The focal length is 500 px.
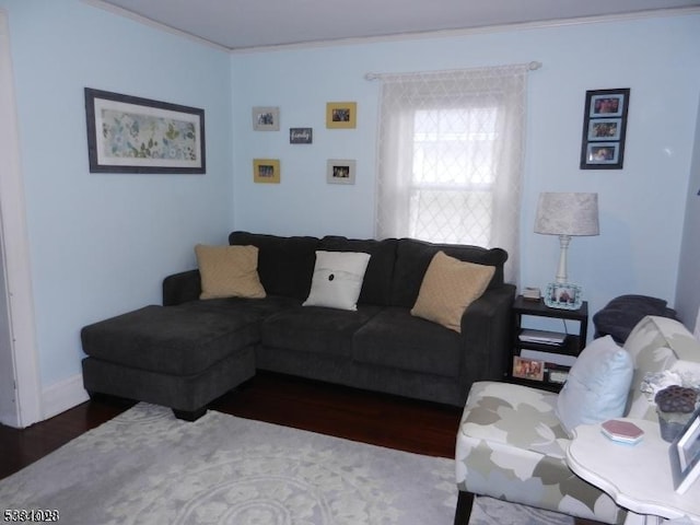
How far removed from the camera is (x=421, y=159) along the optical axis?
12.2 ft

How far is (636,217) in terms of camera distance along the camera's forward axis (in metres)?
3.28

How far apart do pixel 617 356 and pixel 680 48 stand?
241 centimetres

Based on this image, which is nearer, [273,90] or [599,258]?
[599,258]

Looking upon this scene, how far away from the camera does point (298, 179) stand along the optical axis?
418 cm

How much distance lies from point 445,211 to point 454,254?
42 centimetres

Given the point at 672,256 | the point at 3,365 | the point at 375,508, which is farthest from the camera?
the point at 672,256

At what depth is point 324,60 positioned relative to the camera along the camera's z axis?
3936 mm

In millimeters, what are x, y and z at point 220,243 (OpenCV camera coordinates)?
(-1111, -164, 4281)

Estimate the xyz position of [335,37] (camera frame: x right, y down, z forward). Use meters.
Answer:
(-0.11, -1.69, 3.76)

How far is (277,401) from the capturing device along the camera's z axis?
10.2 feet

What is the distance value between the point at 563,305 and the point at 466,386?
0.89 m

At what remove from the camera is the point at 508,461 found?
1.79m

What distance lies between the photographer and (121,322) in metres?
2.99

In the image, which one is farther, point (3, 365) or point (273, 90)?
point (273, 90)

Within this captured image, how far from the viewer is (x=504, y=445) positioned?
5.90 ft

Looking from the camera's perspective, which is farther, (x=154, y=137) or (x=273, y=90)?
(x=273, y=90)

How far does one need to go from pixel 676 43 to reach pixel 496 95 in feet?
3.57

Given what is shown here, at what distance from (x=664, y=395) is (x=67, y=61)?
3.21 meters

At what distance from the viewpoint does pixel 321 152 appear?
13.3ft

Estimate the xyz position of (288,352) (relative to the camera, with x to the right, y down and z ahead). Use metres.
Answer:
(-0.40, 0.59, 3.25)

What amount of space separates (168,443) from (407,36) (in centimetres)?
310

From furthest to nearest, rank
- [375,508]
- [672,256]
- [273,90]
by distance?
1. [273,90]
2. [672,256]
3. [375,508]
